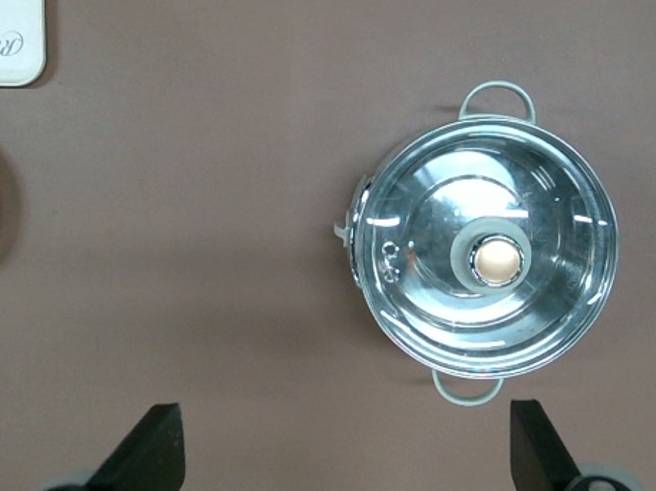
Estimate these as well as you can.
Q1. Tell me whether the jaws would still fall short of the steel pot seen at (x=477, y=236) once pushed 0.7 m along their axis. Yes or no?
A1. No

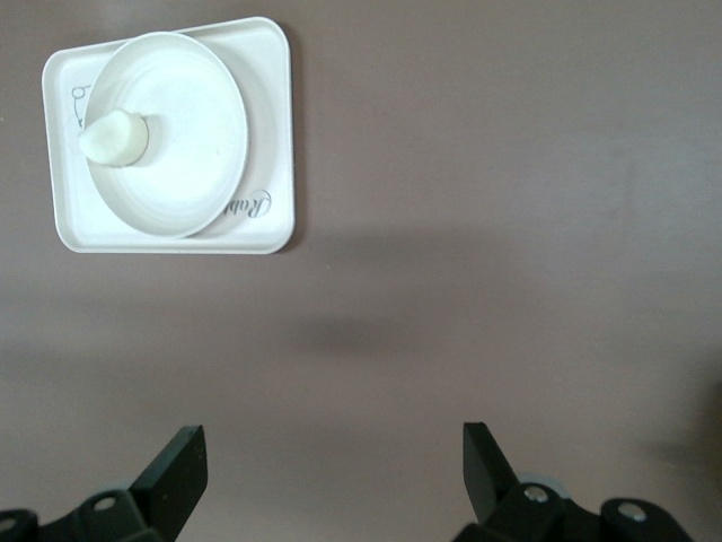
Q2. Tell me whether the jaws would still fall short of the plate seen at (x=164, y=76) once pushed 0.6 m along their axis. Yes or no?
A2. No

